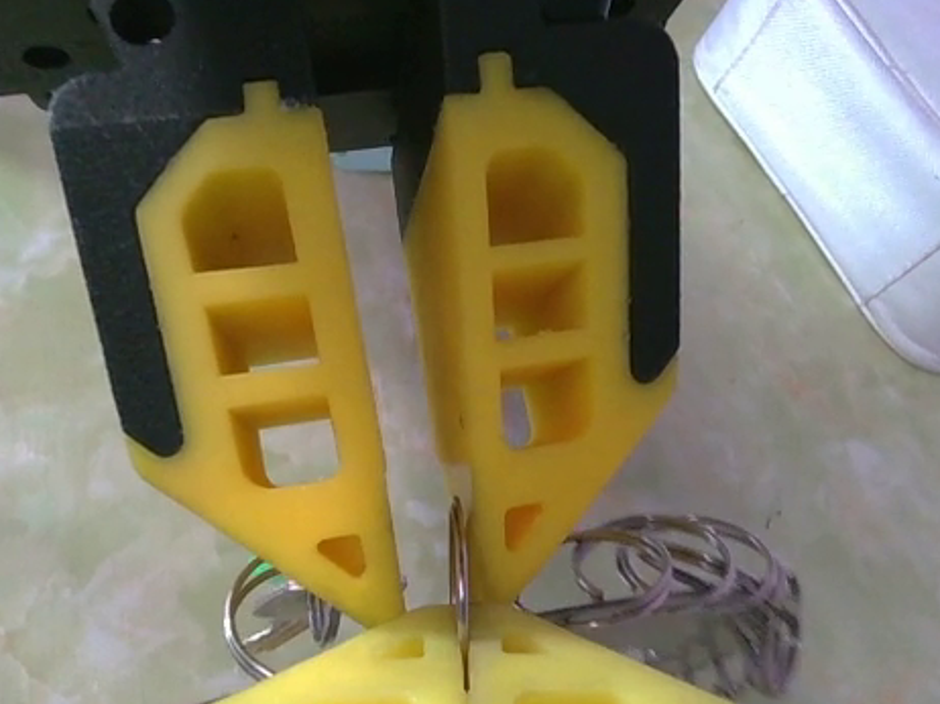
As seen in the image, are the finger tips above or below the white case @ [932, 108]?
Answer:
Below.
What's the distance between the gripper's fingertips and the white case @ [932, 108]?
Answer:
38.6 cm.
